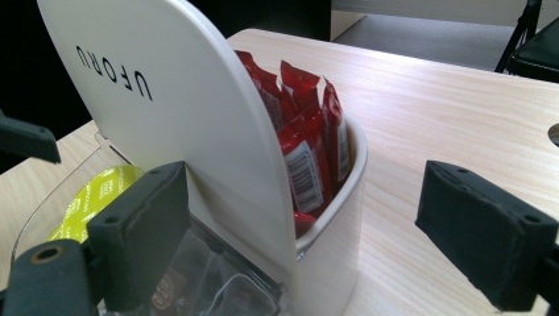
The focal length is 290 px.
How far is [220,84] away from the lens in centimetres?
5.2

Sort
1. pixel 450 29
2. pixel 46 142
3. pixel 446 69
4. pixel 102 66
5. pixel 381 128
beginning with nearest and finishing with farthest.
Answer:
pixel 102 66 → pixel 46 142 → pixel 381 128 → pixel 446 69 → pixel 450 29

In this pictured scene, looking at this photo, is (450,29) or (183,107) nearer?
(183,107)

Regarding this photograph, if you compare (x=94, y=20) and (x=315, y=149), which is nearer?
(x=94, y=20)

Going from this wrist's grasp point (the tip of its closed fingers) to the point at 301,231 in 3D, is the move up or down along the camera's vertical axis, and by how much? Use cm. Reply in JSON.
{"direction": "down", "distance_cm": 1.8}

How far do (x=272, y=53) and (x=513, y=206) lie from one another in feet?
1.574

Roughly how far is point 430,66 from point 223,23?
2.542 feet

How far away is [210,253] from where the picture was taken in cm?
13.3

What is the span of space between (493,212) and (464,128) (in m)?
0.272

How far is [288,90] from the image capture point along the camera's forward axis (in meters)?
0.128

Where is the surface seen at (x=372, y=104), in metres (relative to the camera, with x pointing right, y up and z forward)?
(0.114, 0.065, 0.348)

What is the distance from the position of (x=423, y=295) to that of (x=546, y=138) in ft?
0.655

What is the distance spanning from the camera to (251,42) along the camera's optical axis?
21.50 inches

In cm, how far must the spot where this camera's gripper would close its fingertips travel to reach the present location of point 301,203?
1.4

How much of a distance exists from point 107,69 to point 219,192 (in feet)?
0.177

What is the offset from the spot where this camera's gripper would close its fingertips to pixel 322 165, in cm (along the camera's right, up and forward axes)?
(0.9, 0.3, 0.5)

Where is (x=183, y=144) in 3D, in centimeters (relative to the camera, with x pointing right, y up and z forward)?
(-2.6, 0.4, 7.8)

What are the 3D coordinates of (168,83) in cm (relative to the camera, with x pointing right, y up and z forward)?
(-2.5, 1.7, 6.6)

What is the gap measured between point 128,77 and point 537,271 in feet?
0.363

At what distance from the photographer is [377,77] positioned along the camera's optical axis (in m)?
0.388

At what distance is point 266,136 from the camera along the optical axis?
0.062 m

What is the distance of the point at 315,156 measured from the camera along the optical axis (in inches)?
4.38

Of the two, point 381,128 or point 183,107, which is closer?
point 183,107

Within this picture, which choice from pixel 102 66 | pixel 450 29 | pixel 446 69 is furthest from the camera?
pixel 450 29

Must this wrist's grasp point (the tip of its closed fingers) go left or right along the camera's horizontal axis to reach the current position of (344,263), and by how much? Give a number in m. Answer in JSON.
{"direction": "right", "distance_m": 0.025}

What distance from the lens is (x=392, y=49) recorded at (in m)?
1.632

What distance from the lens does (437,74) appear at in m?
0.367
